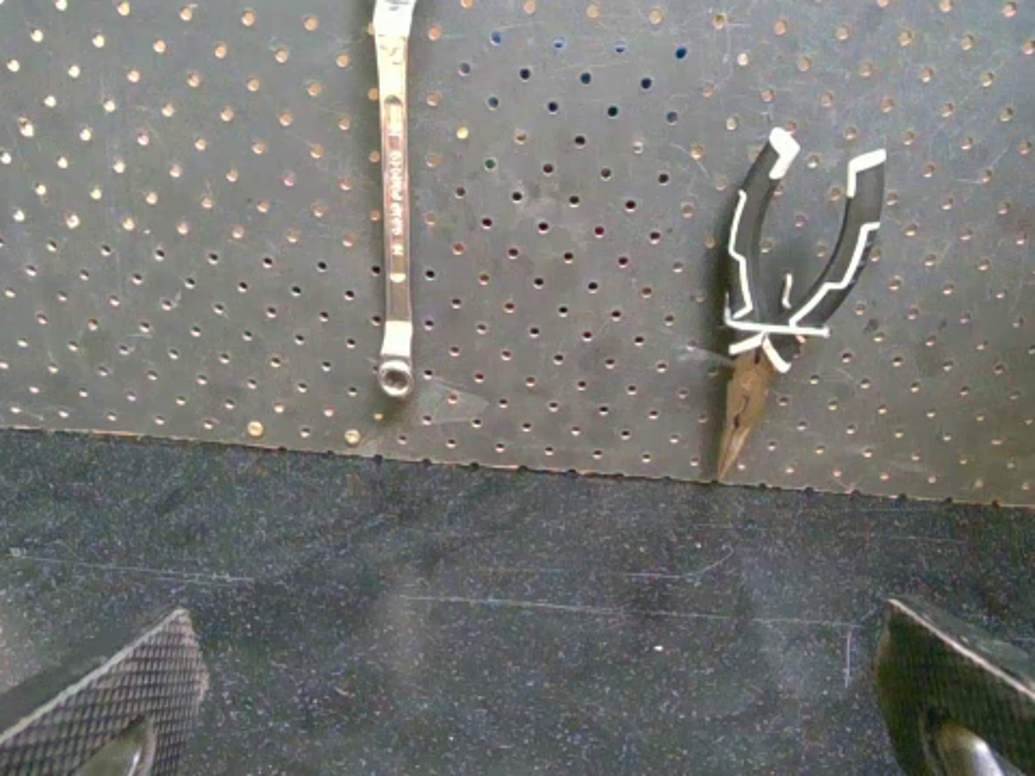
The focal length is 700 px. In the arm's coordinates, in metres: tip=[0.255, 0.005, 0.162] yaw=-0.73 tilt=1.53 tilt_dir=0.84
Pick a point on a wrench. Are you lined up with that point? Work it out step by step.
Wrench: pixel (393, 195)
Spot straight below the gripper: below the image
Gap right in the image ≈ -0.072 m
Gap up in the image ≈ 0.240 m
Image right, in the arm's axes = (cos(yaw), sin(yaw)) = (cos(-0.73), sin(-0.73)) = (0.745, -0.667)
Image up, in the arm's axes = (-sin(yaw), cos(yaw)) = (0.667, 0.745)
Move = gap right · image right + gap up · image up = -0.072 · (0.745, -0.667) + 0.240 · (0.667, 0.745) = (0.106, 0.227) m
New position = tip + move = (0.255, 0.005) + (0.106, 0.227) = (0.361, 0.232) m
Distance to move = √(0.106² + 0.227²) = 0.251 m
Lined up (within 0.02 m)? 0.251 ≥ 0.02, so no
